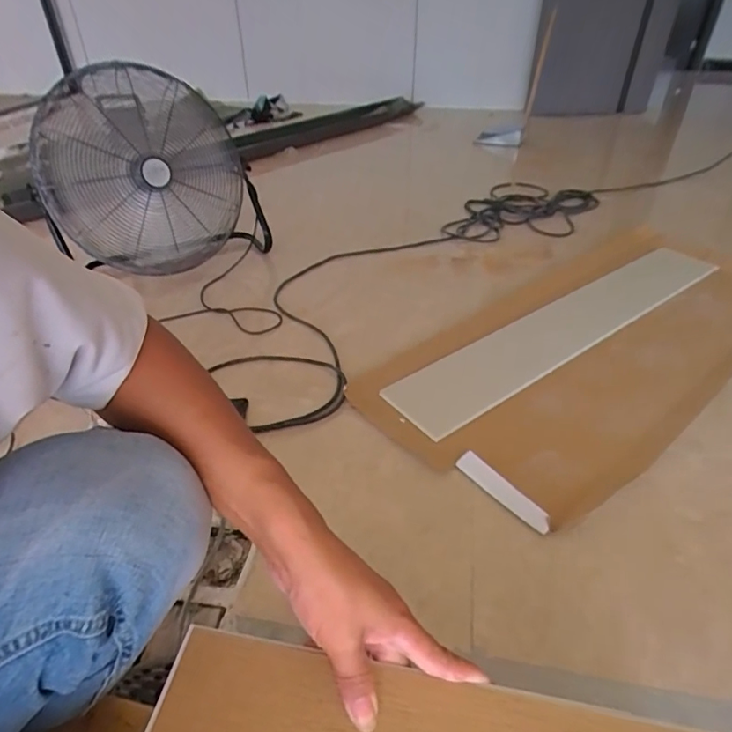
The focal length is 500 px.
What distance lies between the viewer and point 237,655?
1.149 feet

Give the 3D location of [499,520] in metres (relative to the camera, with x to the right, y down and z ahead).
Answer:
(0.214, 0.249, 0.799)

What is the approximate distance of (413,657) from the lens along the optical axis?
1.117 ft

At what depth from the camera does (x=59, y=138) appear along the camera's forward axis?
115.6 cm

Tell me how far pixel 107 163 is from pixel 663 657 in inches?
56.26

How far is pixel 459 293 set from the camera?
144.2cm

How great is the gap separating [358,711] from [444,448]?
0.63m

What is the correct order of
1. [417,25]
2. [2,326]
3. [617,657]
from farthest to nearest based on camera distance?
[417,25] > [617,657] > [2,326]

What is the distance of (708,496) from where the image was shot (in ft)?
2.76

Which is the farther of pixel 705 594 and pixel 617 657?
pixel 705 594

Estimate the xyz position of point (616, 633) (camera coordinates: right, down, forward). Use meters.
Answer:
(0.330, 0.353, 0.653)

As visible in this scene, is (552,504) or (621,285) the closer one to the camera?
(552,504)

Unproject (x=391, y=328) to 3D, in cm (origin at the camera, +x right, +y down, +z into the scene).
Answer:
(6.8, -10.0, 130.9)

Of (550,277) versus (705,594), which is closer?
(705,594)

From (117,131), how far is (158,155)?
96mm

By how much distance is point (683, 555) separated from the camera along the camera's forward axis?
0.75 m

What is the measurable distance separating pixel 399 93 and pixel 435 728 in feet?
8.18

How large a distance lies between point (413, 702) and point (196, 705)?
0.14 metres

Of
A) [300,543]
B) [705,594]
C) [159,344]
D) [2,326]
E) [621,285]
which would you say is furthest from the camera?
[621,285]

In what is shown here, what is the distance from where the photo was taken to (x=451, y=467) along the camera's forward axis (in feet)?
2.94

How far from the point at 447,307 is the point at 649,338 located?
509mm

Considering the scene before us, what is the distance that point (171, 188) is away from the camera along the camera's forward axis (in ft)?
4.09

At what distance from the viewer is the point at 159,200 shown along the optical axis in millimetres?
1238
